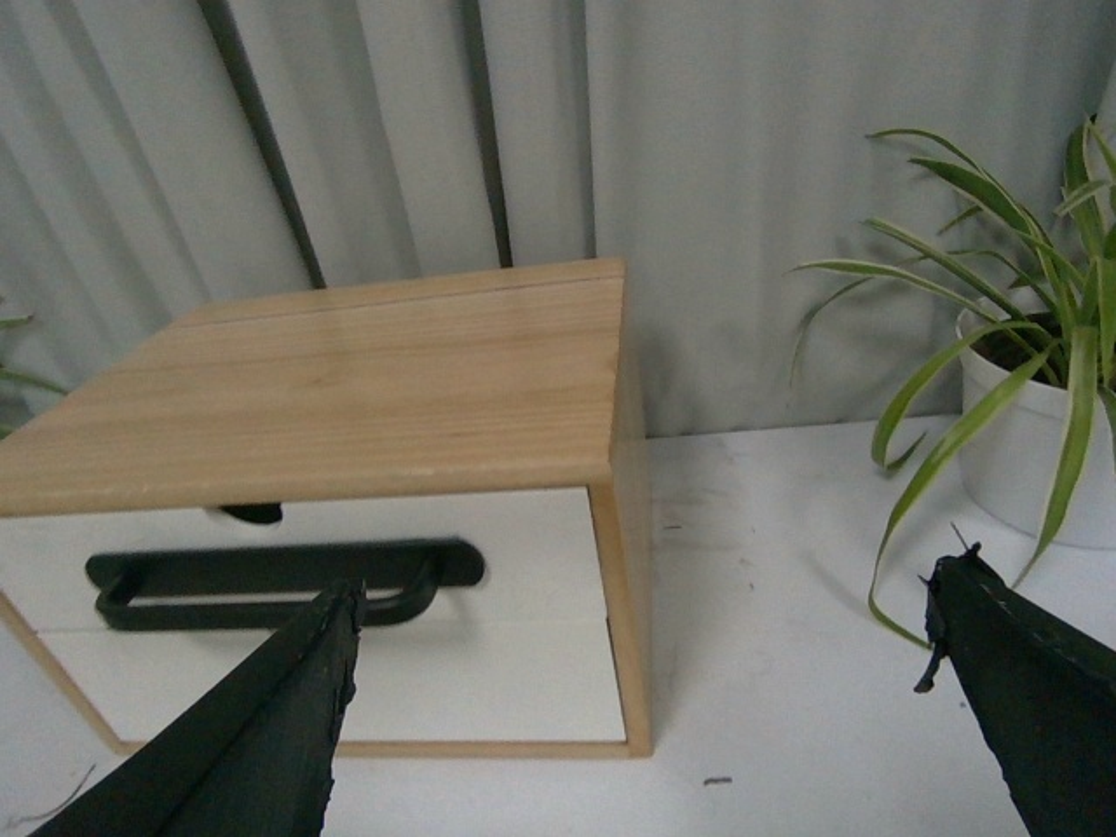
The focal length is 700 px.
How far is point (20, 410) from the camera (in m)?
0.761
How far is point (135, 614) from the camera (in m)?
0.330
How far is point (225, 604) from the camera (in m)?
0.328
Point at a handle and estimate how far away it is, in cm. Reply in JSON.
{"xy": [421, 567], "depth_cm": 31.3}
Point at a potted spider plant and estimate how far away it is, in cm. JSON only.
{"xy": [1033, 335], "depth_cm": 48.3}
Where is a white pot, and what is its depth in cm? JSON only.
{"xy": [1008, 462], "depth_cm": 49.3}
